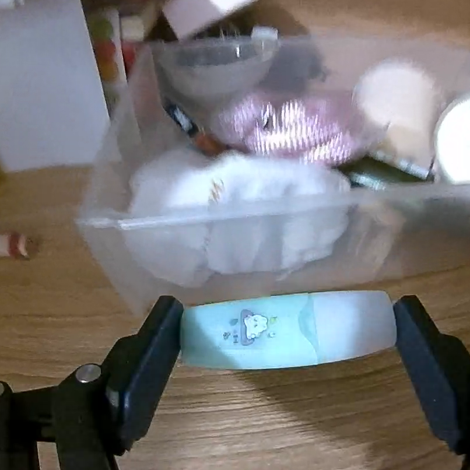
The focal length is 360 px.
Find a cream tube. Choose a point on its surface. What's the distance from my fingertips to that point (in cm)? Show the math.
Where the fingertips would meet: pixel (288, 304), depth ≈ 13.1 cm
Cream tube: pixel (300, 328), depth ≈ 10.8 cm
Forward = object depth - fingertip depth = 10.8 - 13.1 = -2.3 cm
Right of the fingertips ≈ 0.4 cm
Down from the fingertips ≈ 0.2 cm
Distance = √(forward² + right² + down²) = √((-2.3)² + 0.4² + 0.2²) = 2.3 cm
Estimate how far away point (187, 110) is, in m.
0.272
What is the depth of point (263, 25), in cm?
32.5
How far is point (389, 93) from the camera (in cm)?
21.7
